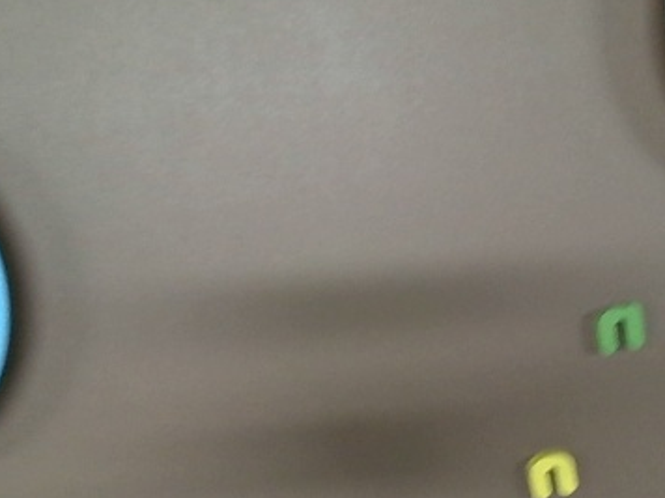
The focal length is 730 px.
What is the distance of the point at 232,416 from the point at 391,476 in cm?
9.2

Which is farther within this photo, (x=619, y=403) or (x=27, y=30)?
(x=619, y=403)

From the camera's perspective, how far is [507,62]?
0.363m

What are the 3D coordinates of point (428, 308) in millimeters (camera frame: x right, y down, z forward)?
(50, 31, 374)

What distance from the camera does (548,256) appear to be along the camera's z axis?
37.3cm

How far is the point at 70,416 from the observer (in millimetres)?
375

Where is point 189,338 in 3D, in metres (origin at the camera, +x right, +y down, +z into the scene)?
(-0.074, 0.047, 0.372)

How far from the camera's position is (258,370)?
37.5 centimetres

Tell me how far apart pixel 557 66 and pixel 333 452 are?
0.227m

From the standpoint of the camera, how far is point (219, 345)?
1.224ft

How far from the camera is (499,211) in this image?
37.0cm

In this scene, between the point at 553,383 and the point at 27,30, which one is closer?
the point at 27,30

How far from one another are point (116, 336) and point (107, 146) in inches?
3.75

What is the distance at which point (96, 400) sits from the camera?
1.227 feet

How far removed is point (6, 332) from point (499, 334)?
245 millimetres

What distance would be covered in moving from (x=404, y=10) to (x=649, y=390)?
0.235 meters

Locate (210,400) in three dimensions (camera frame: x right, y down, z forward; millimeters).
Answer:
(-64, 80, 376)

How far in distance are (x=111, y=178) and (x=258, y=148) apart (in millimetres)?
74

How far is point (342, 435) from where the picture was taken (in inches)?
14.95

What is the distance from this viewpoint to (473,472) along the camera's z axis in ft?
1.259
